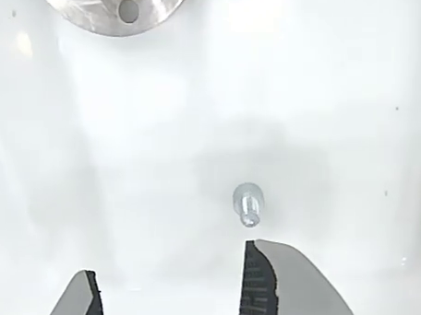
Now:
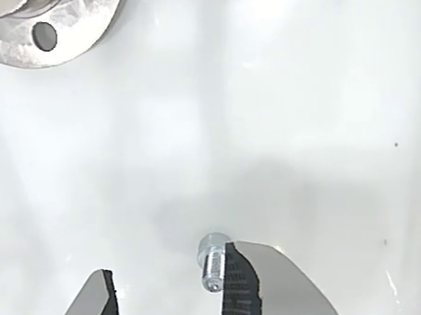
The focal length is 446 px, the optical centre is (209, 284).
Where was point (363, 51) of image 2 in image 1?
[373, 32]
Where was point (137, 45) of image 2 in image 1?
[196, 23]
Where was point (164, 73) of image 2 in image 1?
[216, 46]
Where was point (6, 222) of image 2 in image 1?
[68, 173]
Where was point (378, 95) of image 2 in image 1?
[384, 68]
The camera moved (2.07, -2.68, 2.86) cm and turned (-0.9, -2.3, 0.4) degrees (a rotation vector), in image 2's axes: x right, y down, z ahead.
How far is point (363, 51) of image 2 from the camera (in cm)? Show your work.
Match in image 1: (373, 32)
Lens distortion: too large to triangulate
Depth ≈ 11.3 cm
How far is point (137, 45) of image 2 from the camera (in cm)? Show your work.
Match in image 1: (196, 23)
Lens distortion: too large to triangulate
Depth ≈ 11.8 cm
